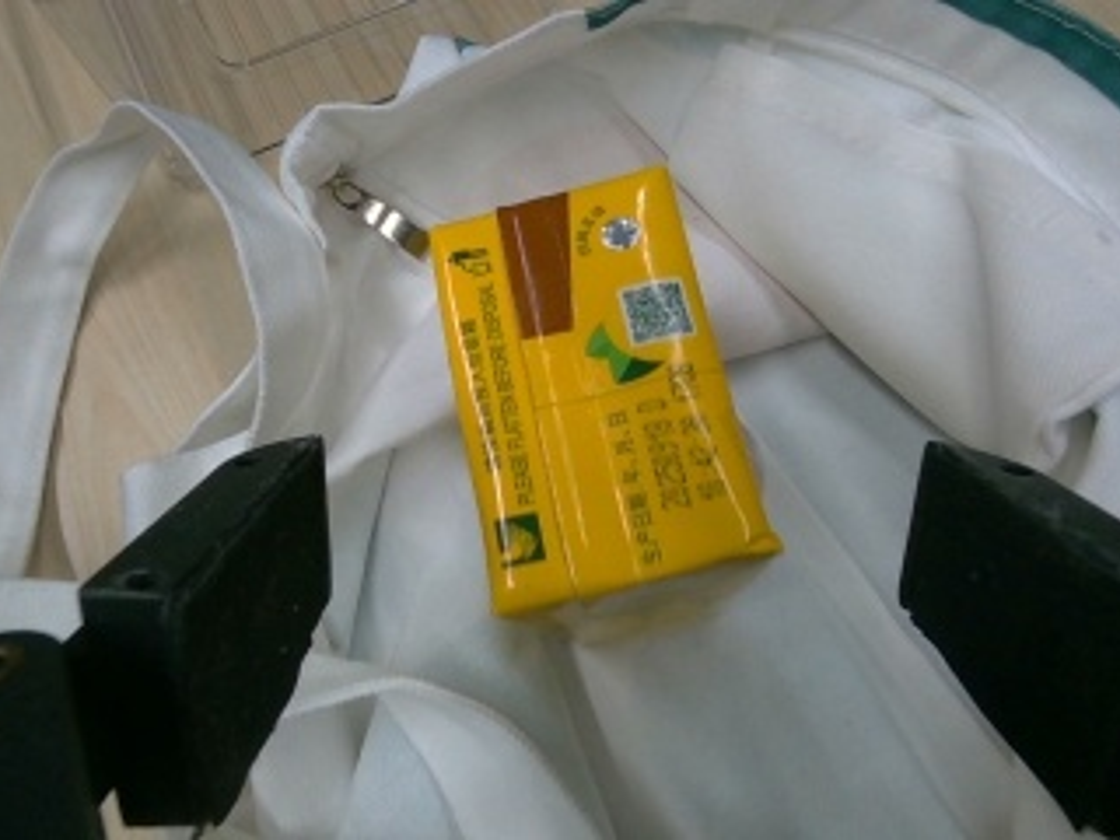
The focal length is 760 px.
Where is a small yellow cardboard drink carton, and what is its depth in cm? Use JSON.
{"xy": [617, 491], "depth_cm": 10.6}
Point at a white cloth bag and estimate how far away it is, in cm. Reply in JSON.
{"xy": [988, 285], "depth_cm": 18.4}
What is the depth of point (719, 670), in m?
0.199
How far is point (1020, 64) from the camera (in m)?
0.187
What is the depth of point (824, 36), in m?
0.206
